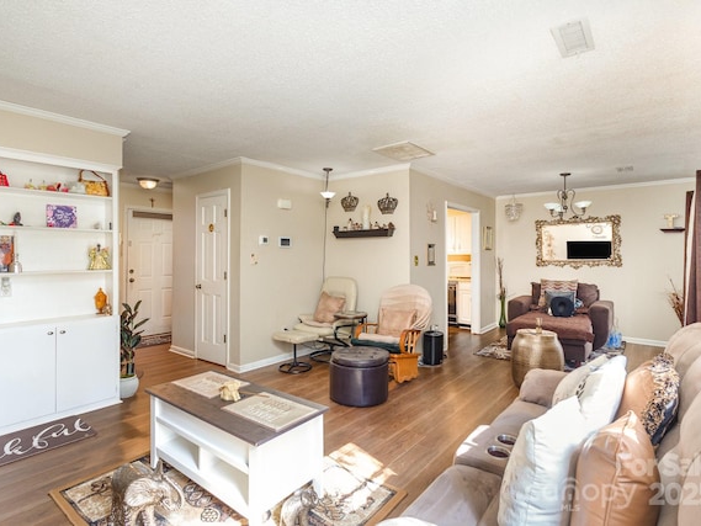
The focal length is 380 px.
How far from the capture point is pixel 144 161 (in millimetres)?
4613

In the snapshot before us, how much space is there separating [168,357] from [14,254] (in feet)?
7.74

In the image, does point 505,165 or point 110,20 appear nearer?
point 110,20

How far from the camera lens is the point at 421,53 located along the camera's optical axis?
2197 mm

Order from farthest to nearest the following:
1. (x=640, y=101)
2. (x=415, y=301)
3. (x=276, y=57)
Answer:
(x=415, y=301) > (x=640, y=101) > (x=276, y=57)

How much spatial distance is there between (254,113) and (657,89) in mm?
2943

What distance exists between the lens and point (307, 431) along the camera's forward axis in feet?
6.79

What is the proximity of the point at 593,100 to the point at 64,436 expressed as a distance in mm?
4648

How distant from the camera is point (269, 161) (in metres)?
4.63

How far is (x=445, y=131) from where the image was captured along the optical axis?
139 inches

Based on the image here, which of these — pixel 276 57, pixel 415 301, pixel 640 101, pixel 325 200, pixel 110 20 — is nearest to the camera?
pixel 110 20

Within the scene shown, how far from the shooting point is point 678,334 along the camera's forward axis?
209cm

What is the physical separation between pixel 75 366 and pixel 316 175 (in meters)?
3.50

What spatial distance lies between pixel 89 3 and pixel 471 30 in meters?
1.85

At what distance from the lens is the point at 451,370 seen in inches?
180

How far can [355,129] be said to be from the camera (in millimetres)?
3471

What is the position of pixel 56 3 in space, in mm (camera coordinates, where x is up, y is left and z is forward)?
(1216, 1377, 1785)

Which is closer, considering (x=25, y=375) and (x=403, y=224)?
(x=25, y=375)

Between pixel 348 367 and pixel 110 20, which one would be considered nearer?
pixel 110 20

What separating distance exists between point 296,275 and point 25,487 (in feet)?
10.9

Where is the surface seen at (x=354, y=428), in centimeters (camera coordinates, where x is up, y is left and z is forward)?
(-128, -3, 298)

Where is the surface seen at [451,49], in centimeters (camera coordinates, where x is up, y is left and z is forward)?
(120, -57, 216)

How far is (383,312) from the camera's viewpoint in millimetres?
4596
